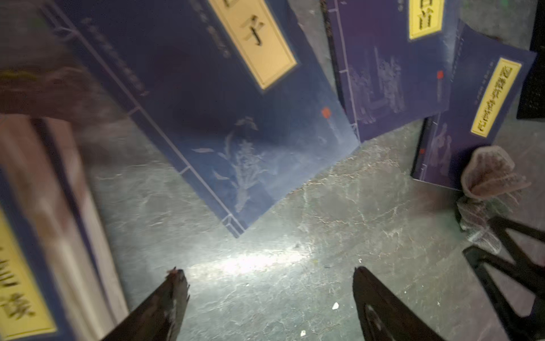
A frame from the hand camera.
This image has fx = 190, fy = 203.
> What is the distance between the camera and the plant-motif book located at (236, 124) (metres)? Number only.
0.150
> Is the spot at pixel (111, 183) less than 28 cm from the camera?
Yes
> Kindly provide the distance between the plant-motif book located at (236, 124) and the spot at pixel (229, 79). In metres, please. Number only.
0.031
